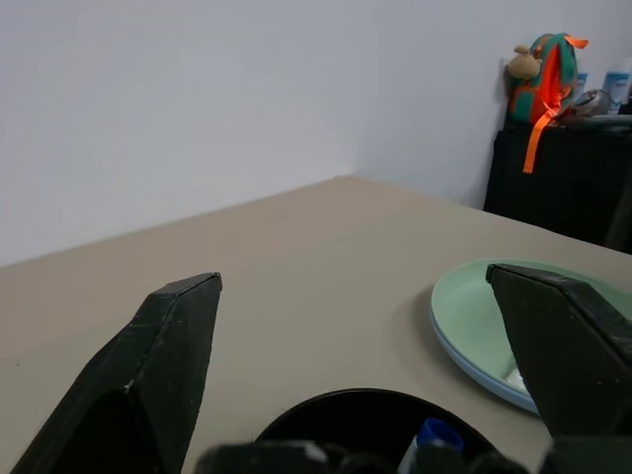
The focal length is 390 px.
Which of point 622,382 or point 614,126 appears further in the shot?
point 614,126

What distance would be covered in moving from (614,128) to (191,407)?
102.8 cm

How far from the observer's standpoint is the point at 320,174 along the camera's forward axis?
731 millimetres

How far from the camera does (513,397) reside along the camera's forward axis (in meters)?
0.245

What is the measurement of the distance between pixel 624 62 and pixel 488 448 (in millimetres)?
1270

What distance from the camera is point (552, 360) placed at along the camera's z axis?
7.5 cm

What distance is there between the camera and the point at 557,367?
0.241 feet

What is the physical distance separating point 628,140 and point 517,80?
0.937ft

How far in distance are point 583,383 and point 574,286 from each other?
19 mm

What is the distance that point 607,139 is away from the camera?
2.687 ft

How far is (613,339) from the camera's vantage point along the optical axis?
0.063m

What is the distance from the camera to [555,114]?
919 millimetres

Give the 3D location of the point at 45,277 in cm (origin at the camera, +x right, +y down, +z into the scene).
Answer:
(-28.7, 4.1, 40.9)

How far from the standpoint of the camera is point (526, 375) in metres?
0.084

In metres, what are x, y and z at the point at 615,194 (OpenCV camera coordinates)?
(0.648, -0.098, 0.829)

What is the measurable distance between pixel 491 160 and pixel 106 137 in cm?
93.0

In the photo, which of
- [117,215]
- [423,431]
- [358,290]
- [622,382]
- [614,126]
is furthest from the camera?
[614,126]

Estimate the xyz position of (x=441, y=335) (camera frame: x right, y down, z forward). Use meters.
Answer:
(0.096, 0.073, 0.295)

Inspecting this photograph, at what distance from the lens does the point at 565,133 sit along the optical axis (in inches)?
34.67

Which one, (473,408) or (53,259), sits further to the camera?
(53,259)

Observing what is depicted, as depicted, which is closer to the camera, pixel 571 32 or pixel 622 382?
pixel 622 382

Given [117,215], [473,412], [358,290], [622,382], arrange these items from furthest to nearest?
[117,215] > [358,290] > [473,412] > [622,382]

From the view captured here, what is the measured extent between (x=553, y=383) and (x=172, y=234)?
490 mm
